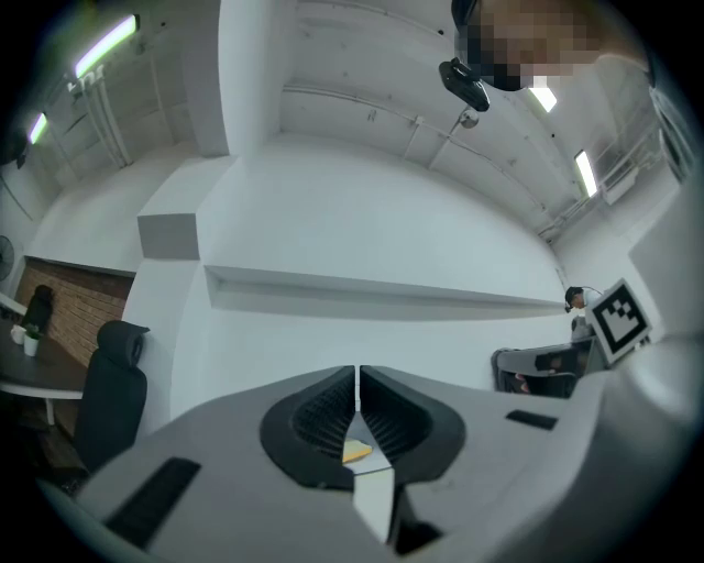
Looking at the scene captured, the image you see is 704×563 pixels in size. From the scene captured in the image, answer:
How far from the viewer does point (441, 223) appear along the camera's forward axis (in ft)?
3.67

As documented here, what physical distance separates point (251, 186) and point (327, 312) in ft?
2.98

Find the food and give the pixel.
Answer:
(354, 452)

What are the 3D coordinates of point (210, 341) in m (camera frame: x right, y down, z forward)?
(-0.666, 0.283, 0.606)

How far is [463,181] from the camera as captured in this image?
5.628ft

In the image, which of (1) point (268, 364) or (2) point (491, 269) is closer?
(1) point (268, 364)

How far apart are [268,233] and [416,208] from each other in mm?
1002

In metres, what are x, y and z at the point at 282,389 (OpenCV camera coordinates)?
(-0.034, 0.052, 0.068)

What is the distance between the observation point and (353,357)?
745mm

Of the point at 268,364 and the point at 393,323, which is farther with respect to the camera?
the point at 393,323

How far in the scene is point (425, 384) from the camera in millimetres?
72

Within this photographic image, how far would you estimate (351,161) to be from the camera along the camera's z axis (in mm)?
1253

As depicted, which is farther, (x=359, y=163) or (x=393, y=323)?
(x=359, y=163)

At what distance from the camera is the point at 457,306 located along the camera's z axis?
1.03 metres

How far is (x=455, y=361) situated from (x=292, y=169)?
1.67 meters

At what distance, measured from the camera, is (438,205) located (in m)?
1.25

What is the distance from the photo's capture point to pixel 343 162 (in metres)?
1.21

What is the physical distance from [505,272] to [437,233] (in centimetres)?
75.2
